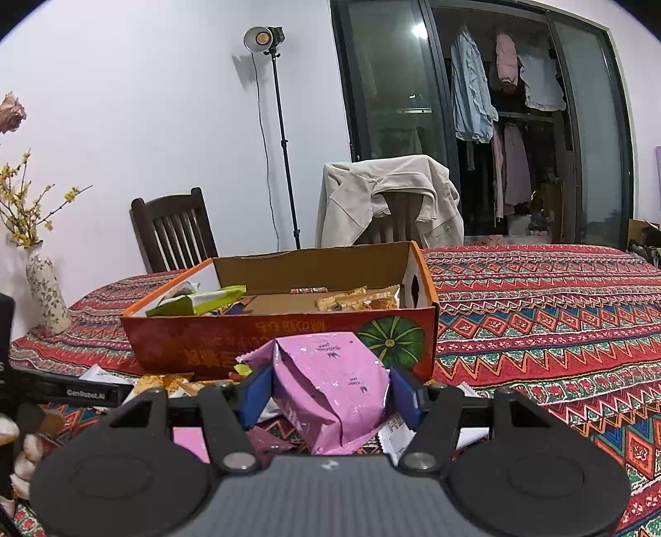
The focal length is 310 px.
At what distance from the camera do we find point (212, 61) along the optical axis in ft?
3.827

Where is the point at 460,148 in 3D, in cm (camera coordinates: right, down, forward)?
(129.0, -148.8, 258.8)

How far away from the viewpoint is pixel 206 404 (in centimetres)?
7.8

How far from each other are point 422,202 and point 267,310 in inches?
33.75

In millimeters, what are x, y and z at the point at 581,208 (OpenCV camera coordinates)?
(1880, -672, 1648)

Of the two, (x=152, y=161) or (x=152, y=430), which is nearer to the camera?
(x=152, y=430)

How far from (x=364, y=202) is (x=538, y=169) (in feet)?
10.143

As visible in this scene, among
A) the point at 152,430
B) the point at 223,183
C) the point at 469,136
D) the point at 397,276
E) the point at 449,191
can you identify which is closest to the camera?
the point at 152,430

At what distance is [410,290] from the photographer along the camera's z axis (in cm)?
38.4

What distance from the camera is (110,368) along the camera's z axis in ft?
1.029

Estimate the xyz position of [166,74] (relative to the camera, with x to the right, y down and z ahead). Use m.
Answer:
(-0.674, -0.918, 0.871)

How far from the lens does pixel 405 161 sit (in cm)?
106.3

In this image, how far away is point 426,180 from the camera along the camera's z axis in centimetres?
103.8

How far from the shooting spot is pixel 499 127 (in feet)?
7.959

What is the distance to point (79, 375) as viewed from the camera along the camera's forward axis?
0.975 feet

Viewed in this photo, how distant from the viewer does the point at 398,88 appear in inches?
64.99

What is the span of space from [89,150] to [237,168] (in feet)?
2.968

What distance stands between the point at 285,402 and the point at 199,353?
0.187m

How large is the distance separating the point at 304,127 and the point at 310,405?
6.209 feet

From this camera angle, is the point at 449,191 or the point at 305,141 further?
the point at 305,141

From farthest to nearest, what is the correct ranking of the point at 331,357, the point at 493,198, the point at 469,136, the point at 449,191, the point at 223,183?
the point at 493,198 → the point at 469,136 → the point at 223,183 → the point at 449,191 → the point at 331,357

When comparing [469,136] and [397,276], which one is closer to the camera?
[397,276]

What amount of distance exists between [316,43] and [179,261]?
163.6 cm
